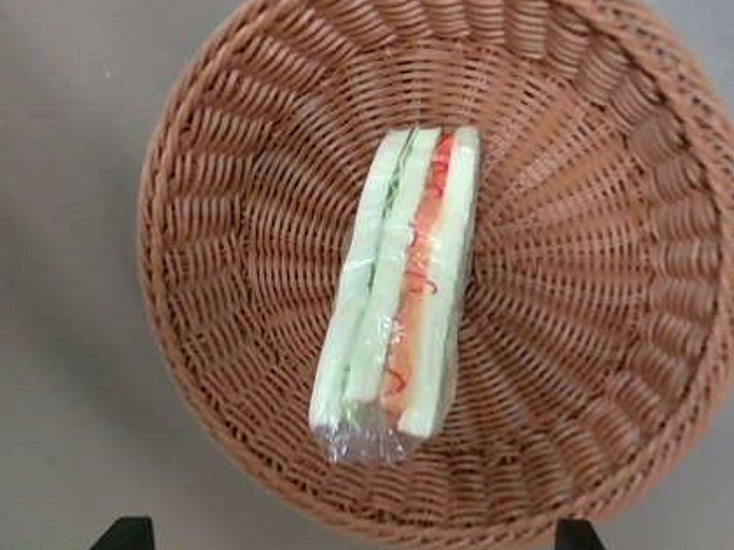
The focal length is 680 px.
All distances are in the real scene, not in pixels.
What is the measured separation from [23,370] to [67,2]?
0.750 feet

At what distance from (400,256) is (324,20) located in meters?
0.120

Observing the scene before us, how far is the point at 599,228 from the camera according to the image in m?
0.330

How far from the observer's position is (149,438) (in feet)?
1.447

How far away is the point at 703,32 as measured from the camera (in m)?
0.315

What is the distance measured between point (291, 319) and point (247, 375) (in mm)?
40

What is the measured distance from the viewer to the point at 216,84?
1.077 ft

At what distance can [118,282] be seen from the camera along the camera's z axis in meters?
0.422

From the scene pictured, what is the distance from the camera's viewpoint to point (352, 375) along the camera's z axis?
0.864 ft

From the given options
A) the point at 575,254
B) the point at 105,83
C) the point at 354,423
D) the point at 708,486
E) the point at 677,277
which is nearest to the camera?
the point at 354,423

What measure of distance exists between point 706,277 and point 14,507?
0.467 metres

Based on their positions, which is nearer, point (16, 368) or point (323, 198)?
point (323, 198)

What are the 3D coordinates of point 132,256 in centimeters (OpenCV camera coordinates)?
(-14.0, -1.1, 41.6)

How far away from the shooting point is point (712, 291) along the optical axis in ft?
0.947

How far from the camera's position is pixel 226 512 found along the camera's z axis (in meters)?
0.438

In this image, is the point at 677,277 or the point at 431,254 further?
the point at 677,277

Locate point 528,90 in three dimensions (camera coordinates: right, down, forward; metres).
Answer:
(0.078, -0.089, 0.327)

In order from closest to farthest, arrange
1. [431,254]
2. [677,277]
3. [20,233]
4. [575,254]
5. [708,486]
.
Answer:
[431,254], [677,277], [575,254], [708,486], [20,233]

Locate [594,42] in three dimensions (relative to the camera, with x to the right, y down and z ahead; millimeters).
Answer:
(97, -98, 287)

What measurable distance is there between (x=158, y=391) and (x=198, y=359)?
0.081 metres

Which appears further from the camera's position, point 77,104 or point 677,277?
point 77,104

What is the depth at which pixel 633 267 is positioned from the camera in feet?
1.087

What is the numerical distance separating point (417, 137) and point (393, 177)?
0.027 m
